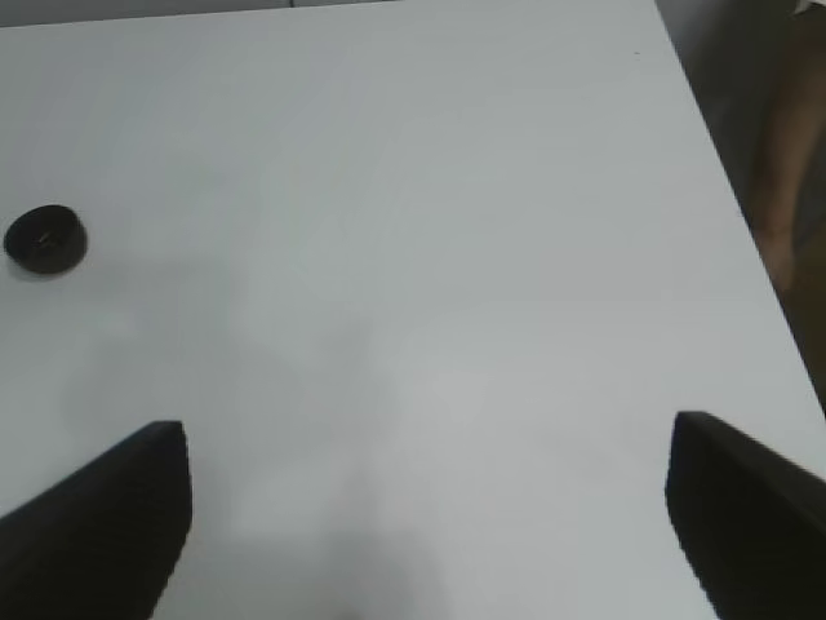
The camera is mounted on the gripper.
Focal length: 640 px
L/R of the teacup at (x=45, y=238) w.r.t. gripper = left
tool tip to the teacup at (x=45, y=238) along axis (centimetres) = 30.4
